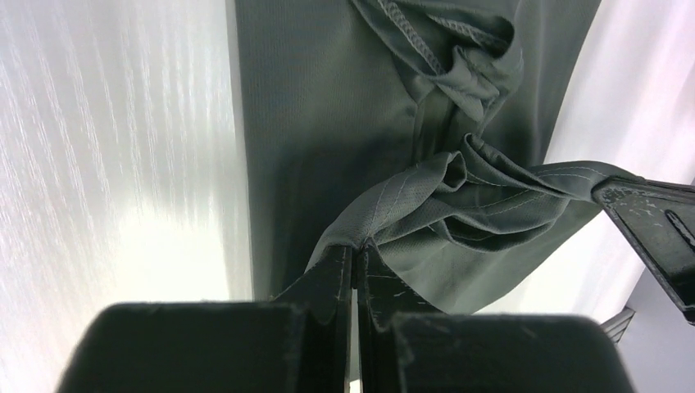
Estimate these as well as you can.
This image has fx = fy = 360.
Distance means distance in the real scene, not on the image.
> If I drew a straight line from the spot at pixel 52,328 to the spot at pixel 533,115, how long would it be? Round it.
The spot at pixel 533,115 lies at a distance from the spot at pixel 52,328 of about 28 cm.
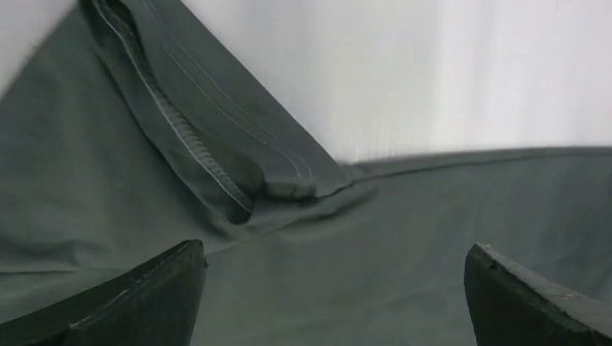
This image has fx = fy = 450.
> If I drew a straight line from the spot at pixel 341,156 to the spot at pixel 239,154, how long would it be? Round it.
The spot at pixel 239,154 lies at a distance from the spot at pixel 341,156 of about 6 cm.
